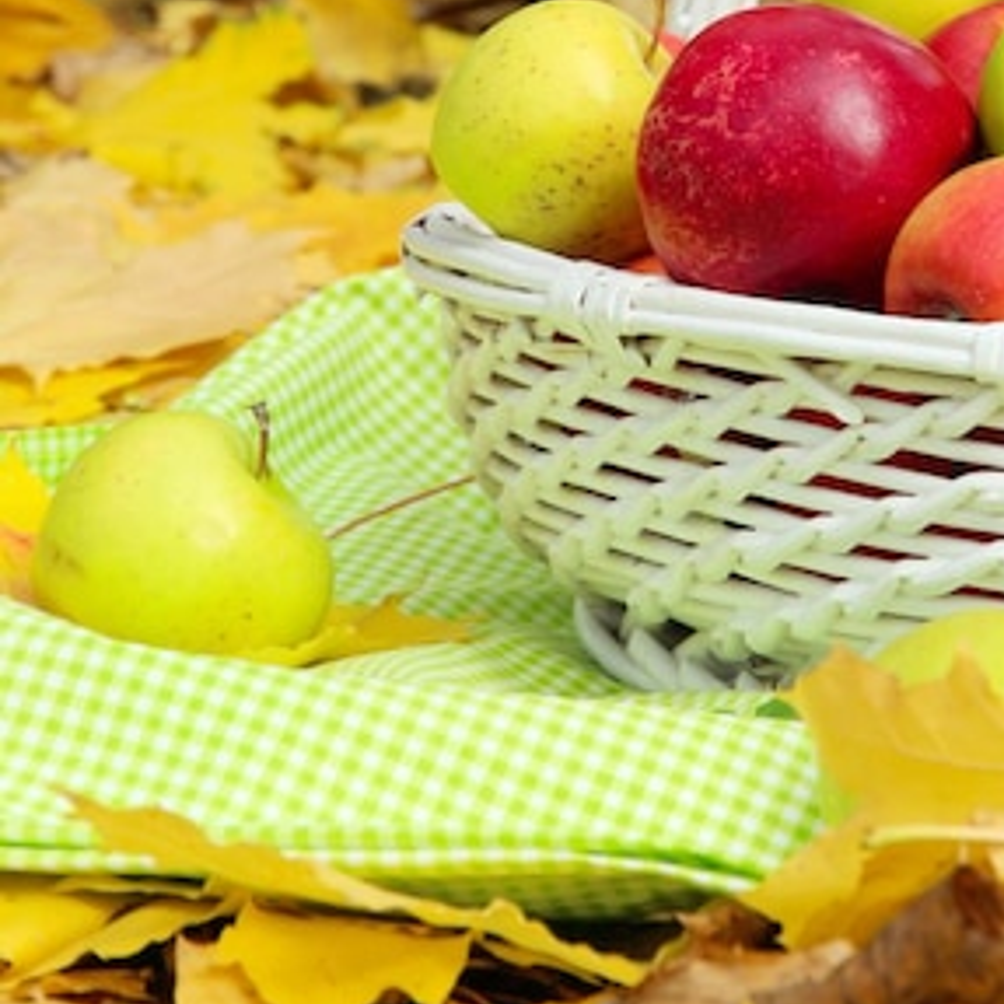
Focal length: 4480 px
Is the camera more than 2000 millimetres away from the red apple at (795, 152)? (Y/N) -> N
Are the camera and the green apple at (183, 540) separated by more than 1700 millimetres? (Y/N) -> N
If I'm looking through this camera, how far away is the surface at (599, 484)? In millimeters, please. -> 1090
From the camera, how far is the surface at (222, 470)? In millimeters, please. -> 1095
What is the depth value of the surface at (498, 760)? In millimeters, please. -> 991
depth from camera for the surface at (120, 718)
In millimeters, please. -> 1020
